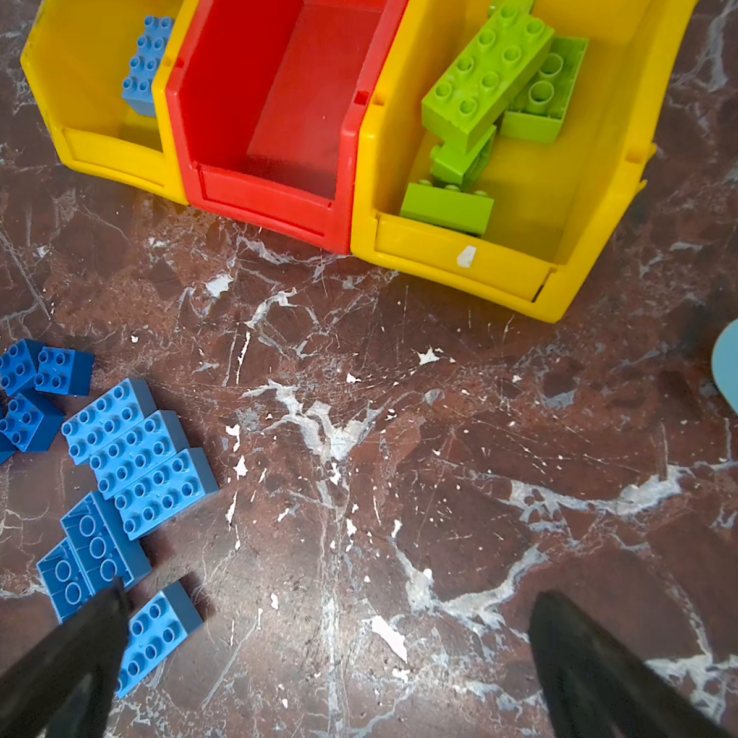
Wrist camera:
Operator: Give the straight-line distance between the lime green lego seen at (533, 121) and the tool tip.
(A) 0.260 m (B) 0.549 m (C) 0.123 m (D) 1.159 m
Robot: A
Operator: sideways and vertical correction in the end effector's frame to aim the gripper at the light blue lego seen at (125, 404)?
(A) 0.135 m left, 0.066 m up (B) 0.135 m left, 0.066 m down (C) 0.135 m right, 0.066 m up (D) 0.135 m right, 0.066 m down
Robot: B
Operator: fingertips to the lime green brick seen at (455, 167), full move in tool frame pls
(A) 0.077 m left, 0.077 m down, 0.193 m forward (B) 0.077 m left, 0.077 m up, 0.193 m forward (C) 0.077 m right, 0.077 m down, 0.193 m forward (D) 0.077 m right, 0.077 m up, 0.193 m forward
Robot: D
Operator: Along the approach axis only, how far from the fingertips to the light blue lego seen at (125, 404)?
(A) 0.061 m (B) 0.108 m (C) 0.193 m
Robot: C
